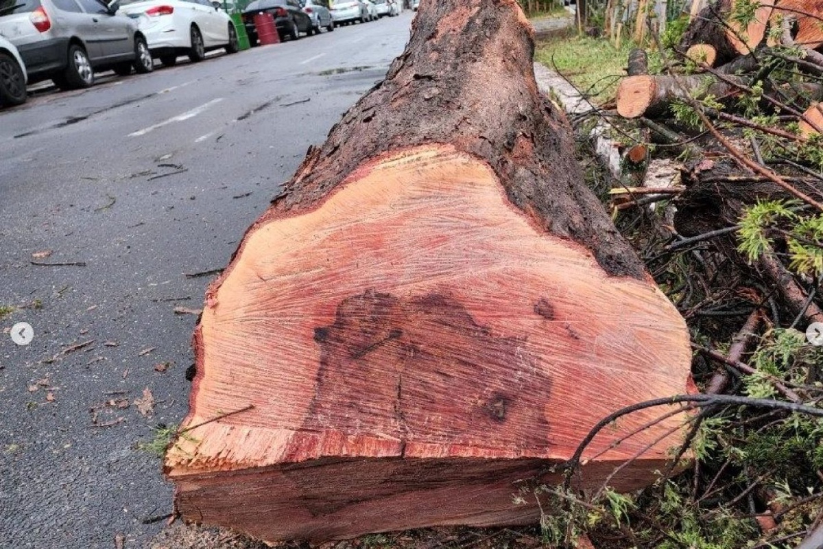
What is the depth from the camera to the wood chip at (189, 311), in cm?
279.5
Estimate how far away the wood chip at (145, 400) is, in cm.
222.7
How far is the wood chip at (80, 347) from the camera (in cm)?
257.0
